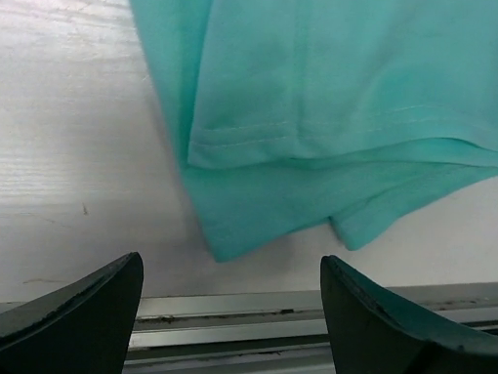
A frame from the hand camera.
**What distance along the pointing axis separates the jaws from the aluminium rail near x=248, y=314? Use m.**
0.007 metres

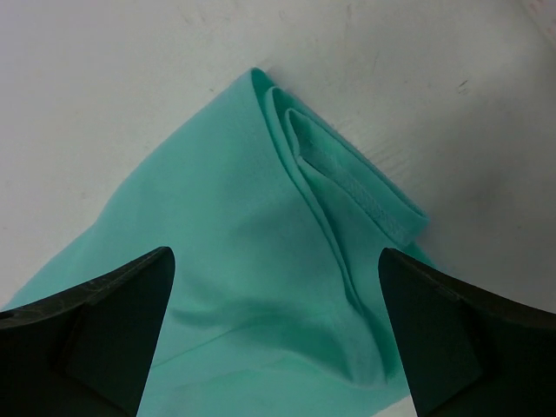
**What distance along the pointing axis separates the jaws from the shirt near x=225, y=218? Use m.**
0.044 metres

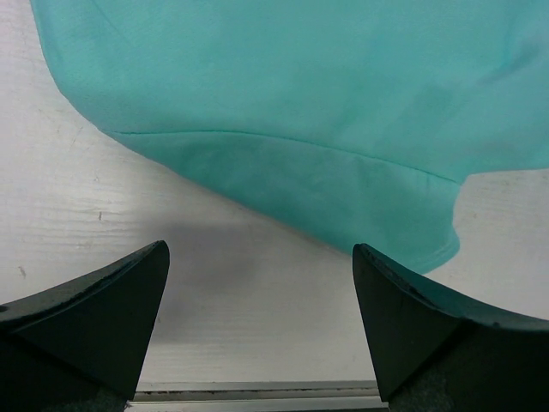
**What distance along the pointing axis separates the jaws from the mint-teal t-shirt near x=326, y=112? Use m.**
0.069 metres

